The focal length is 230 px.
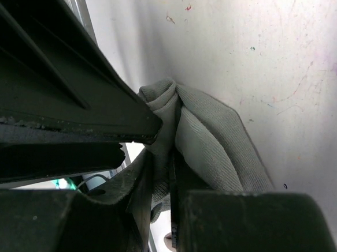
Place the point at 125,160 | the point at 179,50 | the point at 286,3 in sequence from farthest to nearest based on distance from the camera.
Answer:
the point at 125,160, the point at 179,50, the point at 286,3

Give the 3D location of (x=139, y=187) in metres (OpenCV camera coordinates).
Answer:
(-0.010, 0.022, 0.083)

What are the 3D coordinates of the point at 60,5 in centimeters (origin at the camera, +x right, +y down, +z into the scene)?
(-3.9, -4.4, 8.2)

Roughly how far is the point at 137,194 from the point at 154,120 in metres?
0.04

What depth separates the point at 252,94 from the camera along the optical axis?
3.51 inches

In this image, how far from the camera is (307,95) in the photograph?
0.238 ft

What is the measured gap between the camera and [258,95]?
8.7cm

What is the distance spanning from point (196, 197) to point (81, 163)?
94 millimetres

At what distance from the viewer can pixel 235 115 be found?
0.10 metres

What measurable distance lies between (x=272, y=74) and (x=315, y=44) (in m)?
0.02

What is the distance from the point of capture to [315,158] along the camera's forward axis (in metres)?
0.08

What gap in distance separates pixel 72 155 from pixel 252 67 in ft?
0.30

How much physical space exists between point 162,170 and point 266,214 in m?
0.10

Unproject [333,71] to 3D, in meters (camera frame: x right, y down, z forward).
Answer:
(0.047, -0.016, 0.064)

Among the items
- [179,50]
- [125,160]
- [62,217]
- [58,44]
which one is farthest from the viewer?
[125,160]

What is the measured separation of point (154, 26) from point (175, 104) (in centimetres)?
4.4

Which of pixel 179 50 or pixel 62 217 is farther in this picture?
pixel 179 50

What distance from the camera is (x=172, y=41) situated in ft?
0.38

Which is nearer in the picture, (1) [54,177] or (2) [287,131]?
(2) [287,131]

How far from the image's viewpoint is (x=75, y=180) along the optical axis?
0.67 meters

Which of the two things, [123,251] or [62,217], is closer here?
[62,217]

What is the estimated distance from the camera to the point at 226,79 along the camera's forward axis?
97mm

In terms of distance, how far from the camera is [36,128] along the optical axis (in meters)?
0.07
